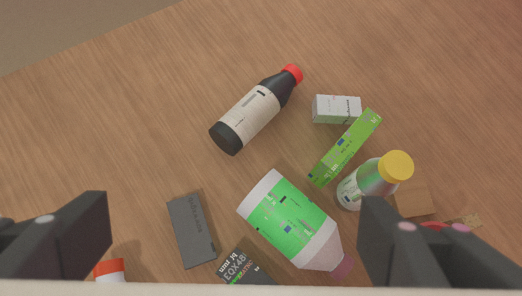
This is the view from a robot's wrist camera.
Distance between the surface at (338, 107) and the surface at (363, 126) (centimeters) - 6.3cm
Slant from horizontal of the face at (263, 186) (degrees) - 0 deg
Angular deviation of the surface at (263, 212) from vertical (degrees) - 54 deg
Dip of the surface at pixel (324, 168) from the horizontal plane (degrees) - 89 deg
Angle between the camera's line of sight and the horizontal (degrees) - 68 deg
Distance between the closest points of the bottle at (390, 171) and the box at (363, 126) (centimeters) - 1.2cm
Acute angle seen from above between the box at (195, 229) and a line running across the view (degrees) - 70 deg
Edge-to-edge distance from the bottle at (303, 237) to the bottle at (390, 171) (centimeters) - 3.1cm
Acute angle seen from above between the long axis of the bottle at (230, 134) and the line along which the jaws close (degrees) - 50 deg
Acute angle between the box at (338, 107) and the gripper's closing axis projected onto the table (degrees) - 1 deg
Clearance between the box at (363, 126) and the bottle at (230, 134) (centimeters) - 8.3cm
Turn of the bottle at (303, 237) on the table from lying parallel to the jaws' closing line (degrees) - 40 deg
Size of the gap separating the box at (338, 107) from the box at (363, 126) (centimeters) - 0.6cm
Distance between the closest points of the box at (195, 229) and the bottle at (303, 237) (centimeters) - 3.6cm
